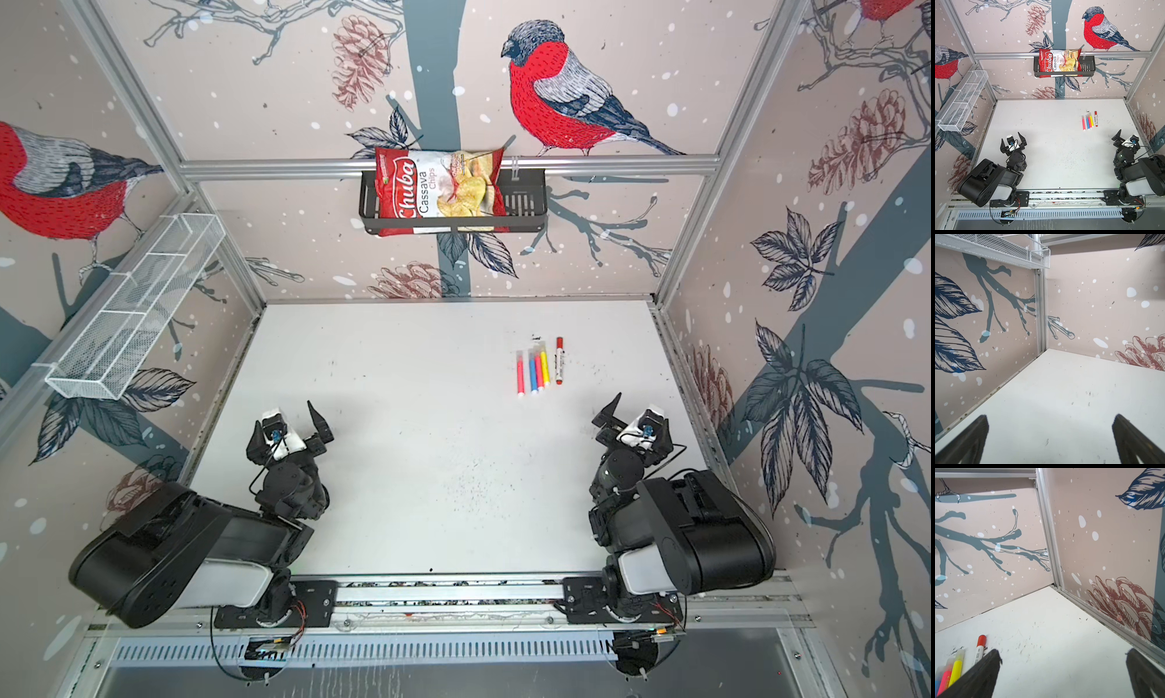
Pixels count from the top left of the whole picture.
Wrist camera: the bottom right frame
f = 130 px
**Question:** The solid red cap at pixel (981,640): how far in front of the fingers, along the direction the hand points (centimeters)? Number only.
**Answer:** 17.4

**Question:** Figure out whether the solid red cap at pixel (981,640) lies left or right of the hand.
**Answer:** left

